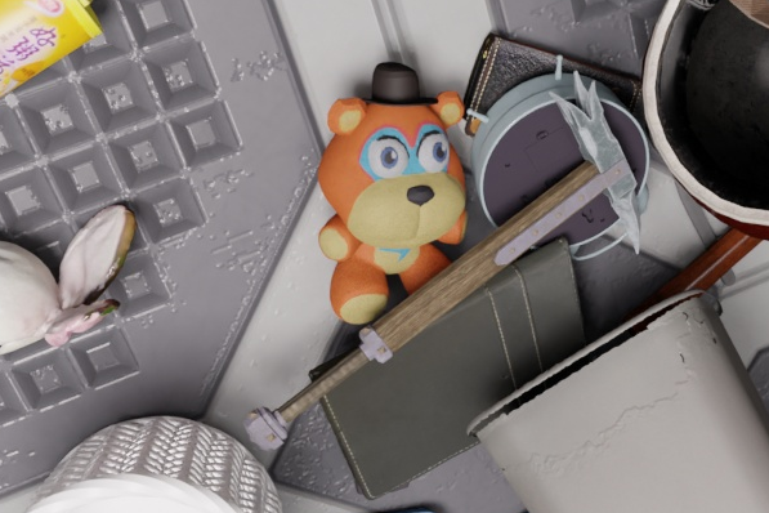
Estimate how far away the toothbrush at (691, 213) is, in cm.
93.0
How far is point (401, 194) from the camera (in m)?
0.764
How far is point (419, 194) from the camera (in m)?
0.785
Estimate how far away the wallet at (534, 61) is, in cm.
85.2
